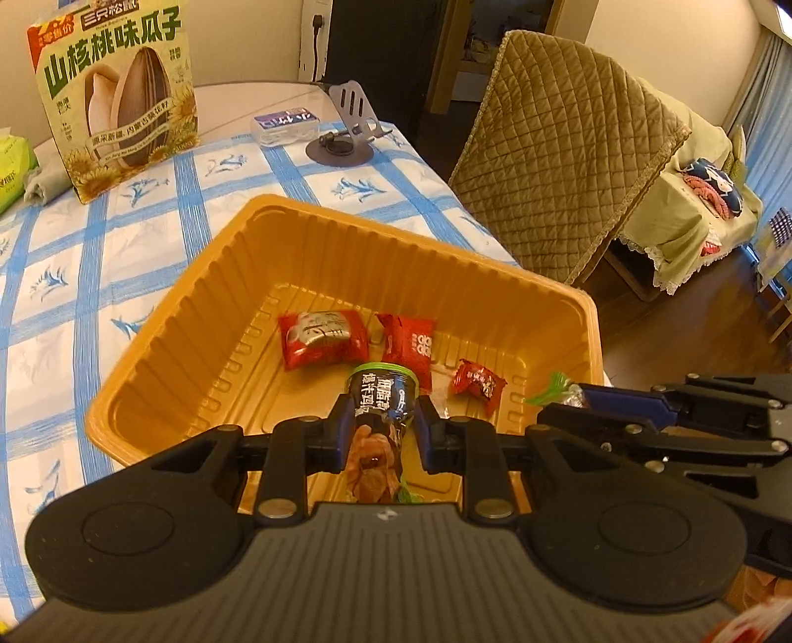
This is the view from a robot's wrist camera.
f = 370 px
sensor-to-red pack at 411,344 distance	246 mm.
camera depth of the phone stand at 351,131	384 mm.
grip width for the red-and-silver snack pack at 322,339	36 mm.
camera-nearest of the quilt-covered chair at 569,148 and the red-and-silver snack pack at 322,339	The red-and-silver snack pack.
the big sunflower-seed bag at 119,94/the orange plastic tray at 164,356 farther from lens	The big sunflower-seed bag.
